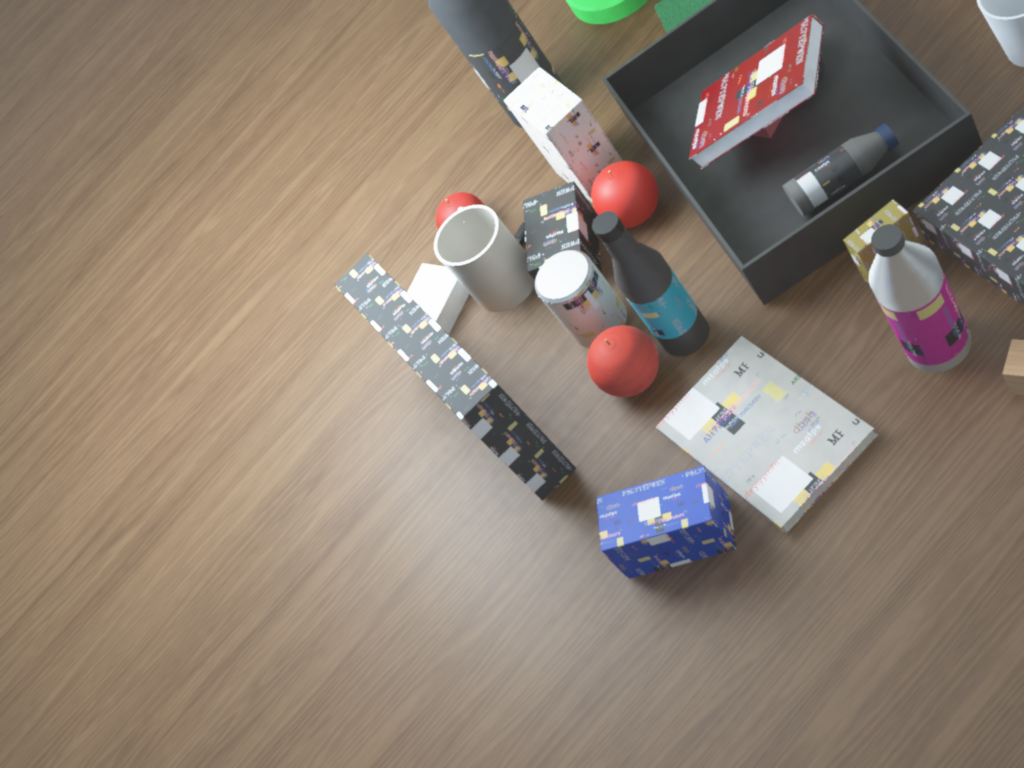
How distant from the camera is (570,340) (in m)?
1.89

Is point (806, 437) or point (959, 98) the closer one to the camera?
point (806, 437)

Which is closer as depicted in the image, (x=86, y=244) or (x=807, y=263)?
(x=807, y=263)

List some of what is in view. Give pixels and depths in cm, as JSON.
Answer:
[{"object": "box", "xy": [439, 294], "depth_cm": 198.1}]

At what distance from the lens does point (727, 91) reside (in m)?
1.87

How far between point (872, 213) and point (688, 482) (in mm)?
389

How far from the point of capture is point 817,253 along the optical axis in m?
1.75

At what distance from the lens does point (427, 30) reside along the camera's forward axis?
233.0 cm

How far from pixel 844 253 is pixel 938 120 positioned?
198 millimetres

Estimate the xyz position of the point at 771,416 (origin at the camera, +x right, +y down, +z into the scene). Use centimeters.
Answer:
(28.3, 3.5, 167.7)

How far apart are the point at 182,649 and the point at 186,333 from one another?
0.51 metres

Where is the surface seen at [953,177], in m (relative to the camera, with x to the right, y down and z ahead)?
(0.481, -0.225, 1.675)

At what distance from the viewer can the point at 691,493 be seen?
1605mm

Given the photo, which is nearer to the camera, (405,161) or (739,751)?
(739,751)

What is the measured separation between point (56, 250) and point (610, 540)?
126.8 centimetres

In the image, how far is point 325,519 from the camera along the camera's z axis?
1925mm

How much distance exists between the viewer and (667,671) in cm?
159.7

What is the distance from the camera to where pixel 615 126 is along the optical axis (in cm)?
203.8
